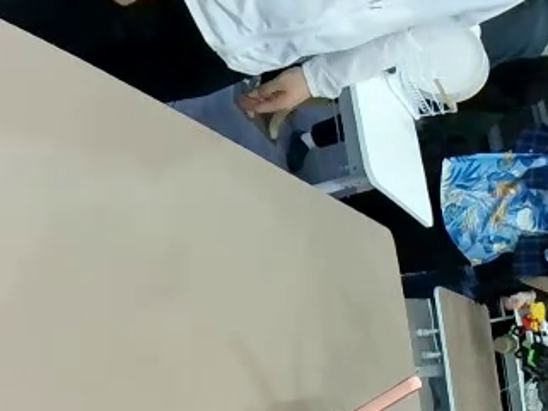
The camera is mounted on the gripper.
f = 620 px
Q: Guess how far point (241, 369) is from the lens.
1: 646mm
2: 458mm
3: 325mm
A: 1: 646mm
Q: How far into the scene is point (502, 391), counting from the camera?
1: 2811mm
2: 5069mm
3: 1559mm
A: 1: 2811mm
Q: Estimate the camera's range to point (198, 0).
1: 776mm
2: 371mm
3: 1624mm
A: 1: 776mm
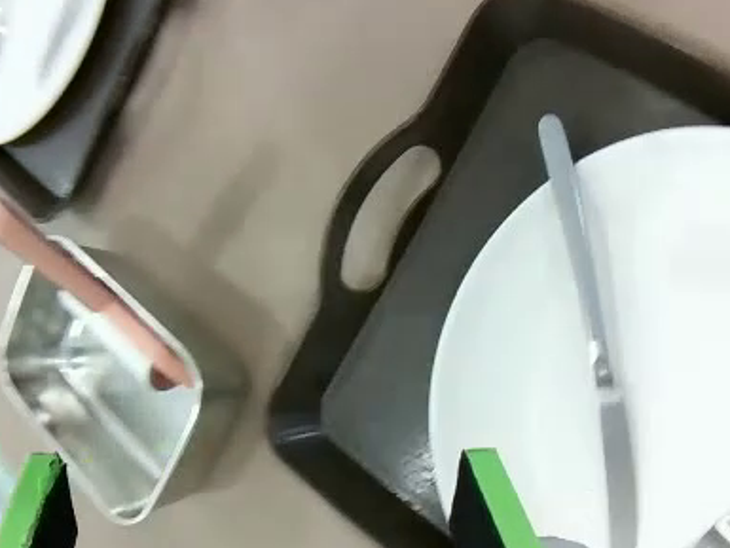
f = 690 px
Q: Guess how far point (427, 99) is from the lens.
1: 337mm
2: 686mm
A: 1: 337mm
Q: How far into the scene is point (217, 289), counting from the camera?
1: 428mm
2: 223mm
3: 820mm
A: 1: 428mm
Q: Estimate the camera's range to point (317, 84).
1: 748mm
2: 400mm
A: 2: 400mm
